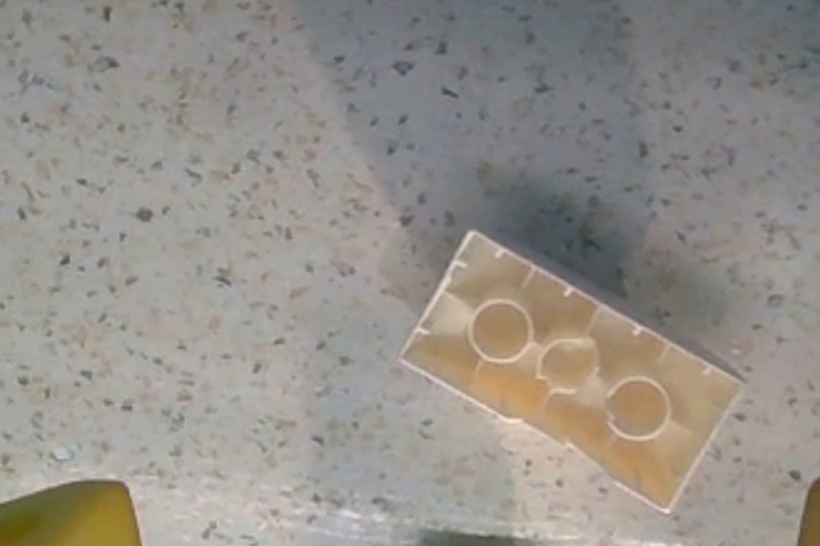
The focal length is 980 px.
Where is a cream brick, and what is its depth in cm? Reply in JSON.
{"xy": [572, 370], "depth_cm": 20.1}
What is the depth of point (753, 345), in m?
0.217
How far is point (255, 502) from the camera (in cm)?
23.2
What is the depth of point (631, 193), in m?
0.219
